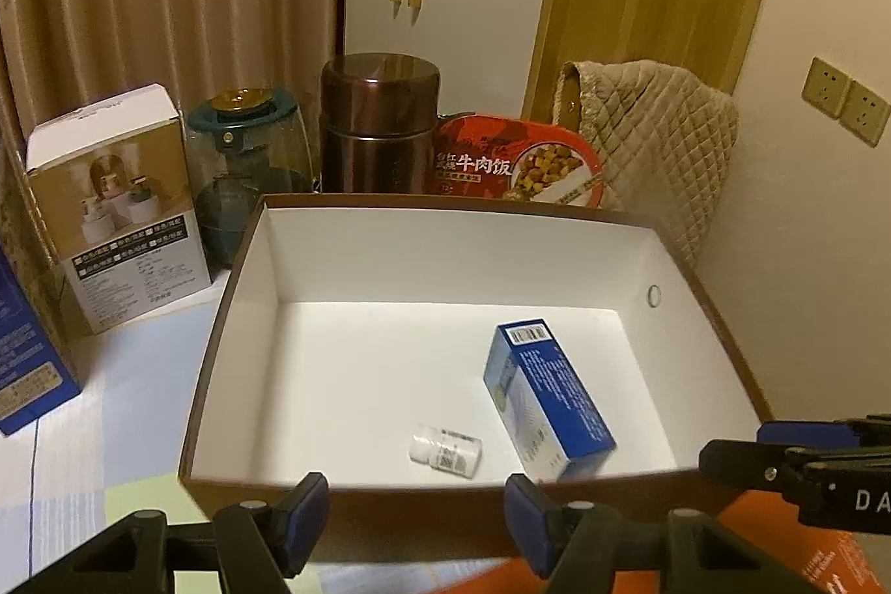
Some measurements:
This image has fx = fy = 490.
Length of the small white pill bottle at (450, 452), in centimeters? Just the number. 4.9
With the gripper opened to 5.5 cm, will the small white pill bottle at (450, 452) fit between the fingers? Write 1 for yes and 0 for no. 1
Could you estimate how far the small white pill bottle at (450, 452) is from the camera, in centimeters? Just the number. 32.6
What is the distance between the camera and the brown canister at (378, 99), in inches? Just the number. 14.5
